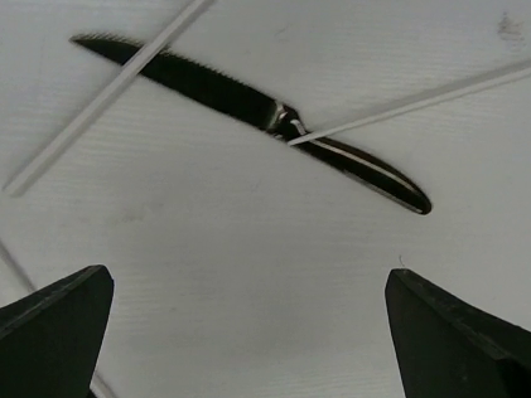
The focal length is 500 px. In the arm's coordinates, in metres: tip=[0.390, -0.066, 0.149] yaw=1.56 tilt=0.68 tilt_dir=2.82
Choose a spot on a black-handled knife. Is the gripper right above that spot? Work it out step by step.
Black-handled knife: at (184, 76)
Spot straight below the gripper: (198, 197)
Error right in the picture ≈ -0.006 m
Error up in the picture ≈ 0.064 m
Picture right, in the arm's axes = (cos(yaw), sin(yaw)) = (cos(1.56), sin(1.56)) = (0.011, 1.000)
Picture up, in the arm's axes = (-sin(yaw), cos(yaw)) = (-1.000, 0.011)
Move = error right * picture right + error up * picture up = -0.006 * (0.011, 1.000) + 0.064 * (-1.000, 0.011) = (-0.064, -0.005) m
New position = tip + move = (0.390, -0.066) + (-0.064, -0.005) = (0.326, -0.071) m
Distance to move = sqrt((-0.064)^2 + (-0.005)^2) = 0.064 m
Lined up (within 0.02 m)? 0.064 >= 0.02, so no
